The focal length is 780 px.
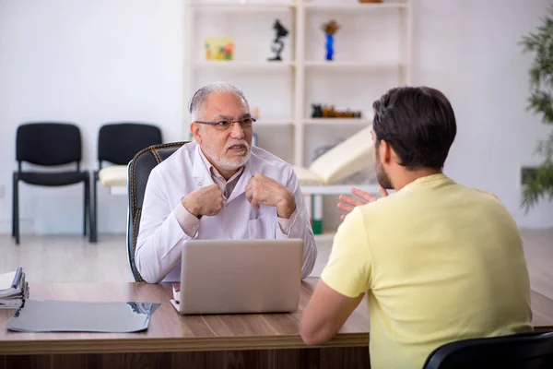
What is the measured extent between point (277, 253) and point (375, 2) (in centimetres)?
512

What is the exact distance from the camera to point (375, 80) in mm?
6758

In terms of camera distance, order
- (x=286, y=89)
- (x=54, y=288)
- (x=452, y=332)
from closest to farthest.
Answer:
(x=452, y=332) < (x=54, y=288) < (x=286, y=89)

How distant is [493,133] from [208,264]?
5646mm

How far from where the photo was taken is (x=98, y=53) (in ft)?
21.1

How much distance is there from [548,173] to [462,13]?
159 centimetres

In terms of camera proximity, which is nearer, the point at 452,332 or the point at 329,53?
the point at 452,332

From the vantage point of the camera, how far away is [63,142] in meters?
6.25

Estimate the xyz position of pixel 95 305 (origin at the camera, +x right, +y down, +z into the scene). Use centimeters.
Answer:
(-42, 28, 180)

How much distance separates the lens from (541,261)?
5.38 metres

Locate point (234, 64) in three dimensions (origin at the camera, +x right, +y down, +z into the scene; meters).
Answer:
(-0.34, -0.97, 6.28)

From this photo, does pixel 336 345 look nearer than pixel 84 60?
Yes

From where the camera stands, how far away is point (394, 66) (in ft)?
22.2

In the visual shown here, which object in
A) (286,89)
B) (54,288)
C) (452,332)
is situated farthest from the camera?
(286,89)

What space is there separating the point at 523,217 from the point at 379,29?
2.10 metres

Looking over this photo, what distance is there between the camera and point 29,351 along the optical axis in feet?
5.01

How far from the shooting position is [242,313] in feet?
5.77

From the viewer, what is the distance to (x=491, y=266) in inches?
57.2

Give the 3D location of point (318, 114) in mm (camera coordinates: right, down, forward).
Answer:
(348, -578, 6477)

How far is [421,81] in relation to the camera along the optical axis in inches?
267

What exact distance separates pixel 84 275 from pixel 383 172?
3.61 metres

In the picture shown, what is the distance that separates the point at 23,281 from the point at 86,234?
4.63 metres
